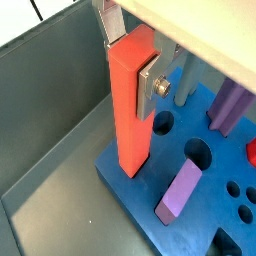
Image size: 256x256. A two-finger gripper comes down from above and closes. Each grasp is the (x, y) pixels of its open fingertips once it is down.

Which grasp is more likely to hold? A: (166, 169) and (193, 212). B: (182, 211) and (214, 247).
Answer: A

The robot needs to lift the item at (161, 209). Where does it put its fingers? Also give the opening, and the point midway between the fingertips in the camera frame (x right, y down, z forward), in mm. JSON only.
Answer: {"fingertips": [[162, 180], [189, 212]], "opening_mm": 43, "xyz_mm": [64, 65, 198]}

